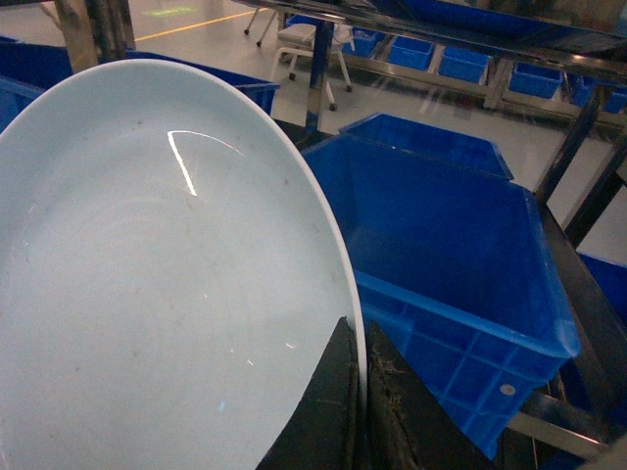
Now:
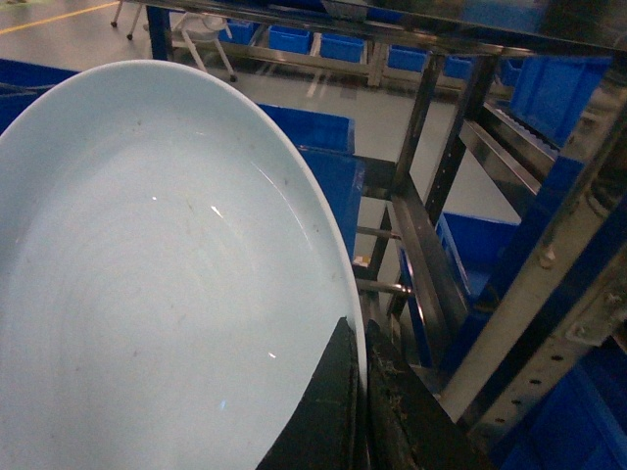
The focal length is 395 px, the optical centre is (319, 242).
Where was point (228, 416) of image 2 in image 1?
moved
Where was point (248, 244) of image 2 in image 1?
moved
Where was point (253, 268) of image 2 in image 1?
moved
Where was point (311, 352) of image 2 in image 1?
moved
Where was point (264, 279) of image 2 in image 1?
moved
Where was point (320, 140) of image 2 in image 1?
[455, 160]
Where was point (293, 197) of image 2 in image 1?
moved
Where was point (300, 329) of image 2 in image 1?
moved
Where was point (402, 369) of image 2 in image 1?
on the gripper
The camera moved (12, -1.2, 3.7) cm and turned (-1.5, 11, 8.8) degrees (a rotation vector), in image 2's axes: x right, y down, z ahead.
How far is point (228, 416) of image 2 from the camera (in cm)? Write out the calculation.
In image 1: it moved, so can't triangulate
Estimated depth ~ 11.2 cm
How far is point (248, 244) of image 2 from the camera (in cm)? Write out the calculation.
In image 1: it moved, so can't triangulate
Estimated depth ~ 11.8 cm
